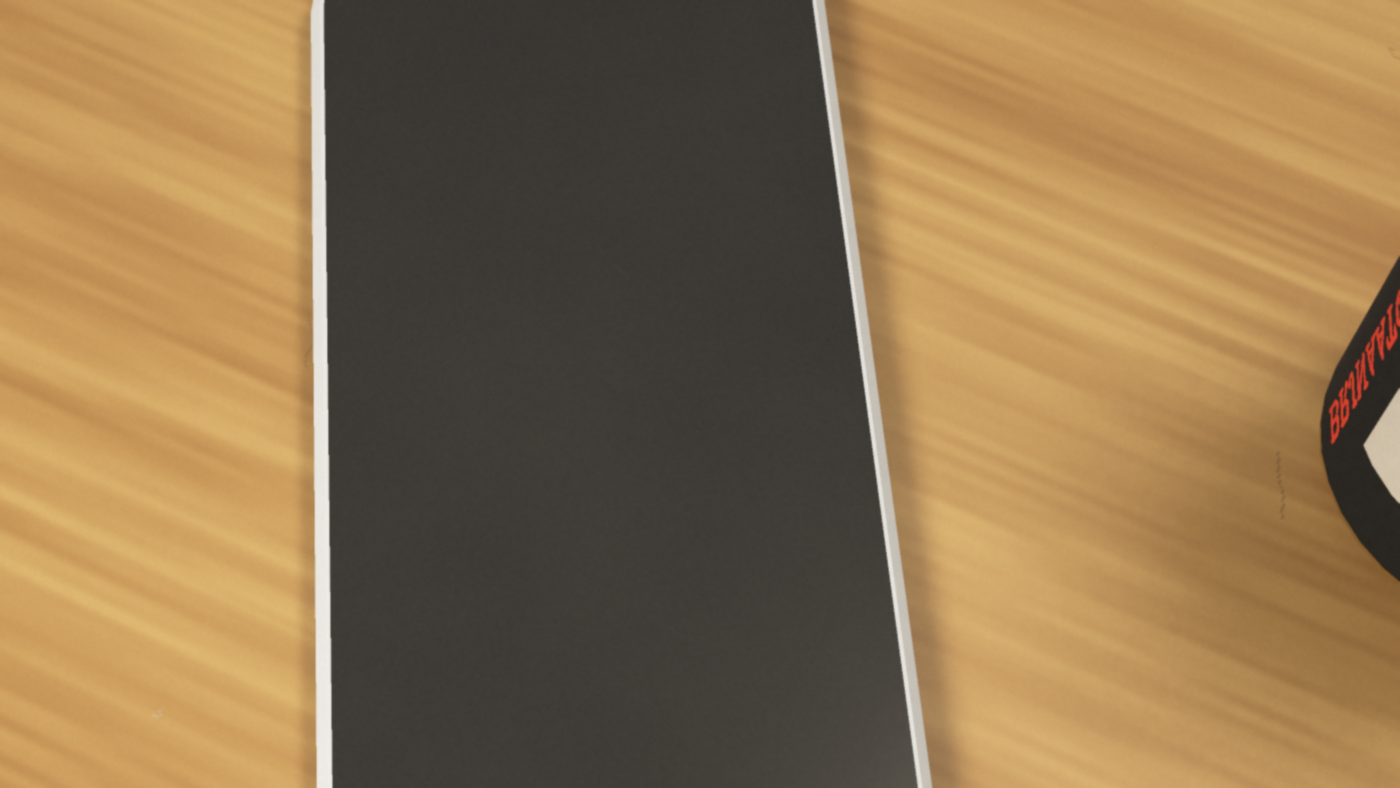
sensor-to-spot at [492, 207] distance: 327 mm
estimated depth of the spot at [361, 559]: 301 mm
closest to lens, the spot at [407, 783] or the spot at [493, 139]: The spot at [407, 783]
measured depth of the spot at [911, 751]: 291 mm
